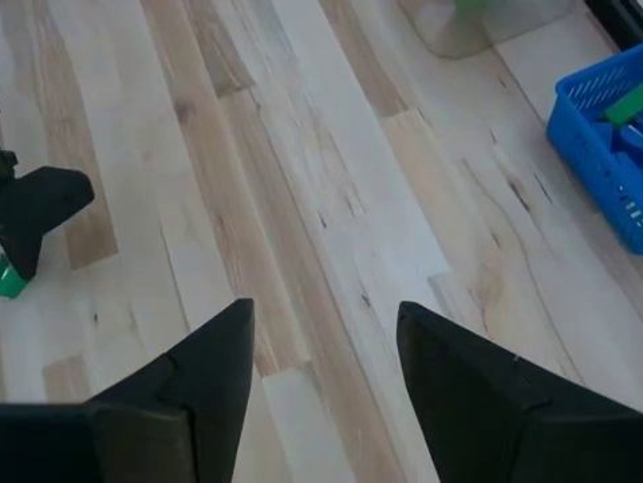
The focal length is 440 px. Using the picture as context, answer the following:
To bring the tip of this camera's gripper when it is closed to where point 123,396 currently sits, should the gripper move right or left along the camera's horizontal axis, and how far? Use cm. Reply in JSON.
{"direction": "left", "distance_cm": 2.9}

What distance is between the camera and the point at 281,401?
0.339 m

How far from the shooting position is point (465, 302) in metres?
0.356

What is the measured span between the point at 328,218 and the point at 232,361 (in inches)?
11.97

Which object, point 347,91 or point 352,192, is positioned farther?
point 347,91

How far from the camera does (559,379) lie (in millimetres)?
70

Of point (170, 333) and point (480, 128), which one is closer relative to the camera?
point (170, 333)

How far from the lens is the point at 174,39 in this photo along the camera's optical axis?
0.444 m

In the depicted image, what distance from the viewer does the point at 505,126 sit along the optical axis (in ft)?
1.305

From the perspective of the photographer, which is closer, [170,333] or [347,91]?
[170,333]

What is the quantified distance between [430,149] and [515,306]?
14.9 centimetres

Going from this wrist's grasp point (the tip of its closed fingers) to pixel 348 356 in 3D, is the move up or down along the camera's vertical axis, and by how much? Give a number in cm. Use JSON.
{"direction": "down", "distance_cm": 7.2}

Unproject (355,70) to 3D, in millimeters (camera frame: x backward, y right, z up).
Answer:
(-422, 32, 164)

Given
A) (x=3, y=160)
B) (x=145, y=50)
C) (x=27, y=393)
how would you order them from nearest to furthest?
(x=3, y=160) → (x=27, y=393) → (x=145, y=50)

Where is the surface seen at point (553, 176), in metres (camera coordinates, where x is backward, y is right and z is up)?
(-0.383, 0.195, 0.055)

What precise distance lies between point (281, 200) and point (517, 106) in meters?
0.227

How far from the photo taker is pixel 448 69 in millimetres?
417

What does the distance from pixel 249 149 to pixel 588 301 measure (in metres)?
0.308

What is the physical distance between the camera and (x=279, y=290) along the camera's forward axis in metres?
0.364

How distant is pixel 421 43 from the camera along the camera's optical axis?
0.427 m

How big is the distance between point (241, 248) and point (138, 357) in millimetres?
125

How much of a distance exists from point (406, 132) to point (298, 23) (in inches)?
6.44

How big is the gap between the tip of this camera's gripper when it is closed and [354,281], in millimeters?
256

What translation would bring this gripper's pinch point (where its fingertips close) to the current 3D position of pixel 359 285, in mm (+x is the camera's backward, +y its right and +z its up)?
(-254, 29, -17)

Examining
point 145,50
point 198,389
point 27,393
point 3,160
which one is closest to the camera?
point 198,389

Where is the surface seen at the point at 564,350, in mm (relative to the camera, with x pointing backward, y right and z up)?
(-343, 183, -83)

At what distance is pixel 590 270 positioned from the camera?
1.180 feet
